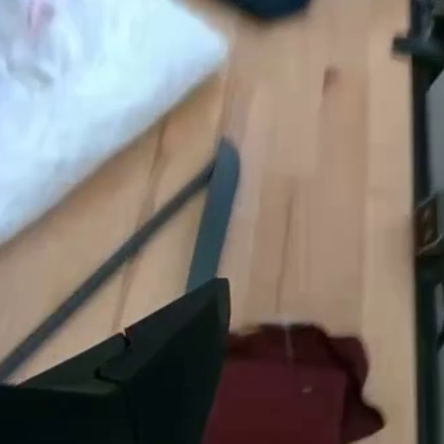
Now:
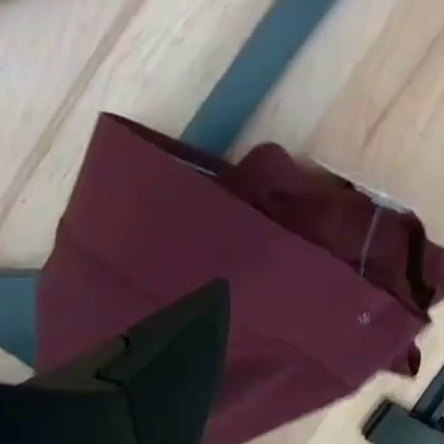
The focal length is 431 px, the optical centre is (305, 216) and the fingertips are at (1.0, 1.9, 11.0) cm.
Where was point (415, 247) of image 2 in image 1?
[326, 342]
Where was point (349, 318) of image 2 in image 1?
[298, 393]
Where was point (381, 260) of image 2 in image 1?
[304, 356]
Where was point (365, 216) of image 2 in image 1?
[282, 335]
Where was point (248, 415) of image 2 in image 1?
out of view
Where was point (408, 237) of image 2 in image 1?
[318, 338]
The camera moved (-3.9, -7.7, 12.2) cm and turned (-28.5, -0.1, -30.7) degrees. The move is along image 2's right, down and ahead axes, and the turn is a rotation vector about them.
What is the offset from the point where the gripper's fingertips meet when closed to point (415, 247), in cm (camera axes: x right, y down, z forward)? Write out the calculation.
Match in image 1: (326, 342)
Lens distortion: small
Corrected for the turn = (326, 342) rotated by (28.5, 0.1, 30.7) degrees = (317, 126)
Parallax in y = 126 - 247 = -121 px
Pixels from centre = 126 - 216 = -90 px
Depth = (focal length × move down - pixels from centre × move ahead) / parallax = (431 × (-7.7) - (-90) × 12.2) / (-121) = (-3318.7 - (-1098)) / (-121) = -2220.7 / (-121) = 18.4 cm
Right of the camera = (x - centre x) × depth / focal length = (415 - 305) × 18.4 / 431 = 4.7 cm
Down from the camera = (y - centre y) × depth / focal length = (247 - 216) × 18.4 / 431 = 1.3 cm
From the fingertips = (right, down, depth) - fingertips = (4.7, 1.3, 18.4) - (1.0, 1.9, 11.0) = (3.7, -0.6, 7.4) cm
Between the fingers? no
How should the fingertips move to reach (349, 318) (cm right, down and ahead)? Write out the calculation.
Match in image 1: (298, 393)
Lens distortion: small
Corrected for the turn = (298, 393) rotated by (28.5, 0.1, 30.7) degrees = (270, 153)
Parallax in y = 153 - 318 = -165 px
Pixels from centre = 153 - 216 = -63 px
Depth = (focal length × move down - pixels from centre × move ahead) / parallax = (431 × (-7.7) - (-63) × 12.2) / (-165) = (-3318.7 - (-768.6)) / (-165) = -2550.1 / (-165) = 15.5 cm
Right of the camera = (x - centre x) × depth / focal length = (349 - 305) × 15.5 / 431 = 1.6 cm
Down from the camera = (y - centre y) × depth / focal length = (318 - 216) × 15.5 / 431 = 3.7 cm
From the fingertips = (right, down, depth) - fingertips = (1.6, 3.7, 15.5) - (1.0, 1.9, 11.0) = (0.6, 1.8, 4.5) cm
Between the fingers? no
